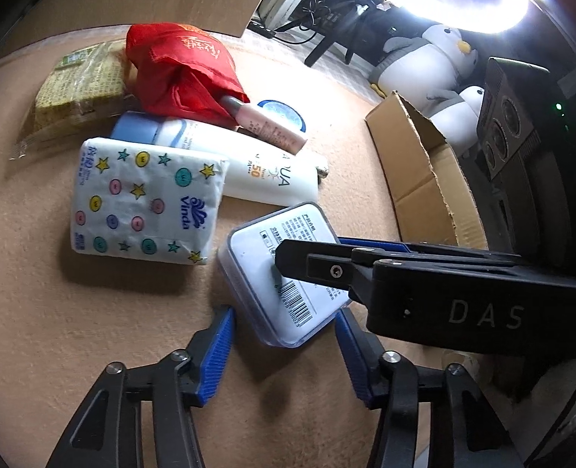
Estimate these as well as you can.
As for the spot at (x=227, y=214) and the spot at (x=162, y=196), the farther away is the spot at (x=227, y=214).
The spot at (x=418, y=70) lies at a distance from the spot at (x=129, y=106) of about 50 cm.
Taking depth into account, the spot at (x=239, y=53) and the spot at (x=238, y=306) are 29 cm apart.
